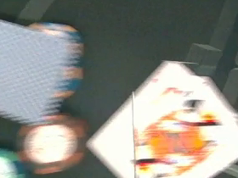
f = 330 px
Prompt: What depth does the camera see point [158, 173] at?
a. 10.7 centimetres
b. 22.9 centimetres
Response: b. 22.9 centimetres

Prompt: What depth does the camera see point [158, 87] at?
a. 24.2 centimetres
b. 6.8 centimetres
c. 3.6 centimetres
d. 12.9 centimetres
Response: a. 24.2 centimetres

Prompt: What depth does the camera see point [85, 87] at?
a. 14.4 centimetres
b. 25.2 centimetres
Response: b. 25.2 centimetres

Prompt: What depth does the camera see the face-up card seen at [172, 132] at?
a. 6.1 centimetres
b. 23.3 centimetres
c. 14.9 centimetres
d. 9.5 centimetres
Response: b. 23.3 centimetres

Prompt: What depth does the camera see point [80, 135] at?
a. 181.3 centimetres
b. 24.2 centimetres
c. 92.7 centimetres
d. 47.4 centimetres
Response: b. 24.2 centimetres

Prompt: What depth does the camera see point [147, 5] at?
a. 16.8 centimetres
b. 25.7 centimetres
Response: b. 25.7 centimetres

